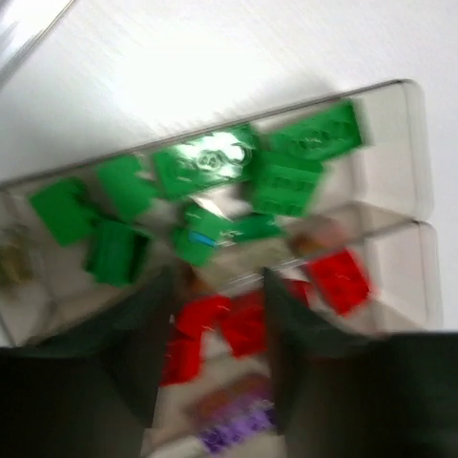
Could a parallel gripper set to 6 centimetres close around the green brick located at column 71, row 217?
[A] Yes
[B] No
Answer: [A]
What's the depth of the green brick located at column 71, row 217 in this frame?
[A] 18.9 centimetres
[B] 5.9 centimetres
[C] 3.3 centimetres
[D] 10.6 centimetres
Answer: [A]
